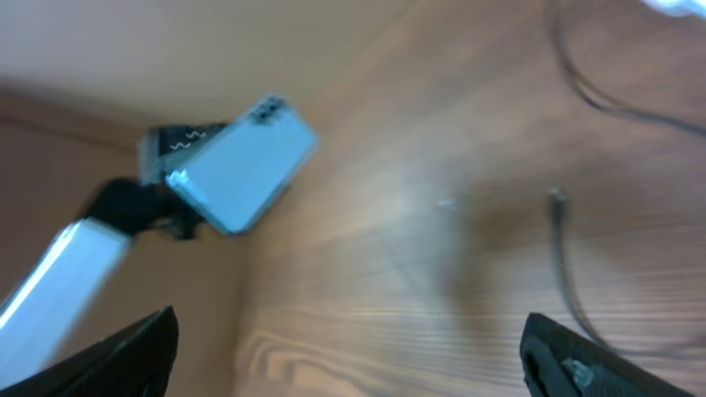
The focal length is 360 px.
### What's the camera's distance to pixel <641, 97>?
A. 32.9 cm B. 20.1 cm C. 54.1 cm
A. 32.9 cm

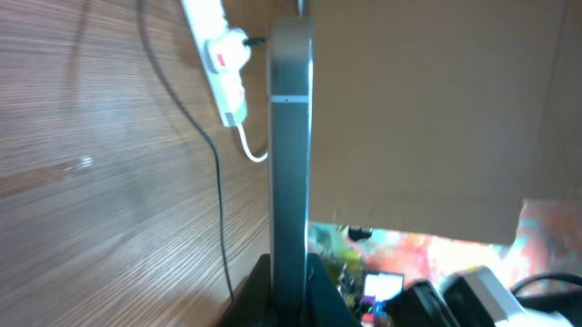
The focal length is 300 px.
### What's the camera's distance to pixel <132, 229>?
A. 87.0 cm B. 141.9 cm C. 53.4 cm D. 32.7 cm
D. 32.7 cm

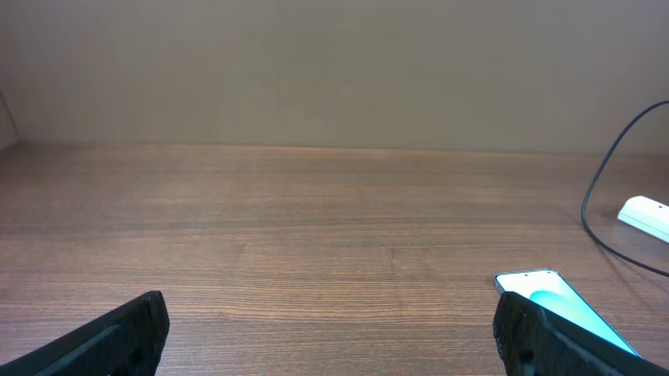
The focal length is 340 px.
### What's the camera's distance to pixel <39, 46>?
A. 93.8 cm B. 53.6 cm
B. 53.6 cm

